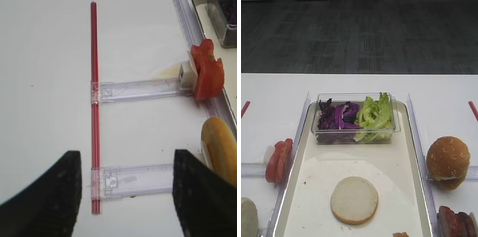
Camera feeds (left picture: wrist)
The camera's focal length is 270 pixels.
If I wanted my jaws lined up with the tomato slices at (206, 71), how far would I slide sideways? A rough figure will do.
11 cm to the right
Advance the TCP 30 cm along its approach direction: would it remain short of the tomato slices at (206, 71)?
Nope
